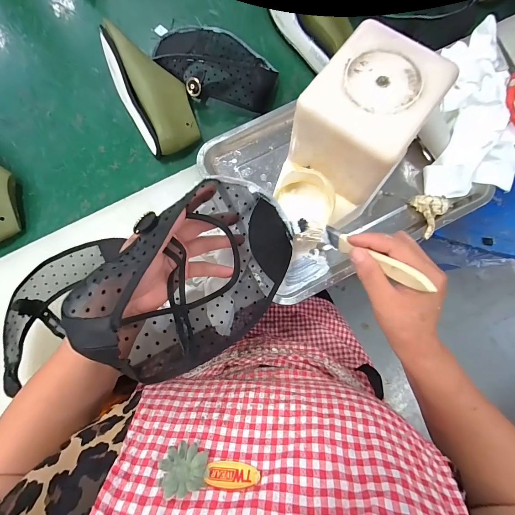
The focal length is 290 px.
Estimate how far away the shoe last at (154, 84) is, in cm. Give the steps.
Endpoints: (106, 19), (182, 150)
Physical size: about 27.5 cm
Size in pixels = sqrt((182 - 106)^2 + (150 - 19)^2) = 151 px
Depth = focal length * physical size / size in pixels = 290 * 27.5 / 151 = 52.8 cm
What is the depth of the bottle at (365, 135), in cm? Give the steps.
Endpoints: (412, 40), (290, 218)
Physical size: about 28.2 cm
Size in pixels = sqrt((412 - 290)^2 + (218 - 40)^2) = 216 px
Depth = focal length * physical size / size in pixels = 290 * 28.2 / 216 = 37.9 cm
